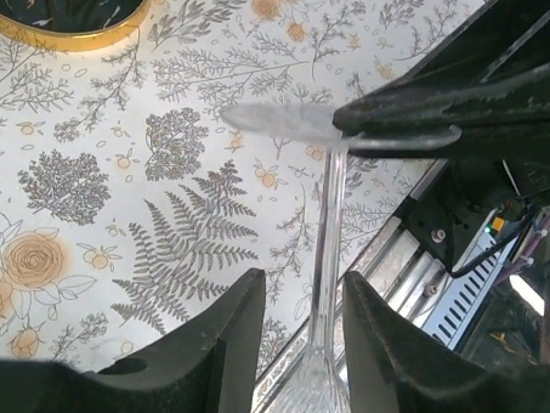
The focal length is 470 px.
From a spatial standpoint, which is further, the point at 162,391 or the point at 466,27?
the point at 466,27

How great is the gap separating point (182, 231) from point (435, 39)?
38.4 cm

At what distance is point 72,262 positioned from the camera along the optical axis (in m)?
0.352

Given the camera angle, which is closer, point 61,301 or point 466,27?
point 466,27

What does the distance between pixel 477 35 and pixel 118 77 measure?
329 millimetres

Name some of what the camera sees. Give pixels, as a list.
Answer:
- clear ribbed wine glass [329,238]

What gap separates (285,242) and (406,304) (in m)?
0.131

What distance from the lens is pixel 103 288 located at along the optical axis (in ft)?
1.163

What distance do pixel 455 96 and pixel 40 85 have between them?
0.357 meters

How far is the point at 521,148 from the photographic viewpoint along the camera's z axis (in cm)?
11.8

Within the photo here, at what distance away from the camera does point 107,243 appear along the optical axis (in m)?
0.365

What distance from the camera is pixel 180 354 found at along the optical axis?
0.270 ft

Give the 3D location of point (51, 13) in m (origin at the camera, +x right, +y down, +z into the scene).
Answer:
(-0.173, -0.149, 0.381)

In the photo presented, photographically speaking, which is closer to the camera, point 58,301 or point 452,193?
point 58,301

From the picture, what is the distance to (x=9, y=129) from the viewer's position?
365 millimetres

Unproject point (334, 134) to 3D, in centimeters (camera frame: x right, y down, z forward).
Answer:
(1.7, -2.0, 13.4)

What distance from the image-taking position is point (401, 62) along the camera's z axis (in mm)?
525

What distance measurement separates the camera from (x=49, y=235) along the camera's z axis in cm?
35.3
